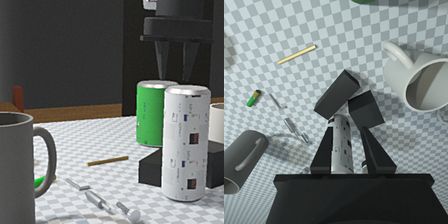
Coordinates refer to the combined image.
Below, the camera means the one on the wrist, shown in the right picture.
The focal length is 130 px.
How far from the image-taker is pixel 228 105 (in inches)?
10.94

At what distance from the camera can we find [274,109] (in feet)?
0.917

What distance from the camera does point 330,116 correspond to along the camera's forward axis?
0.247 m

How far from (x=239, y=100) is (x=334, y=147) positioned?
22.8 cm

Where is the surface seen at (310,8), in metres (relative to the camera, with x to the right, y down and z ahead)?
(-0.038, -0.149, 0.186)

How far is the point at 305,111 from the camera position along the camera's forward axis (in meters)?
0.279

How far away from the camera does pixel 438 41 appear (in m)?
0.201

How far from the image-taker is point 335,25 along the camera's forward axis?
0.195m

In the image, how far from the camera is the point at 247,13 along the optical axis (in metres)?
0.191

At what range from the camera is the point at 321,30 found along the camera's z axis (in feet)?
0.653

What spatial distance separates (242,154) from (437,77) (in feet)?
1.212

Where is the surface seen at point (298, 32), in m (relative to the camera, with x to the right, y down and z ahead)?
(-0.060, -0.124, 0.202)

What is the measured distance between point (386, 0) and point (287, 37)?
15.5 cm

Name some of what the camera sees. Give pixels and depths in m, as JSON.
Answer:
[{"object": "mug", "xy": [426, 82], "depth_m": 0.204}, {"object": "hex key", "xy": [276, 103], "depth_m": 0.268}, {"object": "plug", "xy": [290, 126], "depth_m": 0.291}, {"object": "block", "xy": [336, 95], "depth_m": 0.223}, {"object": "can", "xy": [341, 144], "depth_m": 0.201}, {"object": "bolt", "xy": [306, 142], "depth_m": 0.317}]
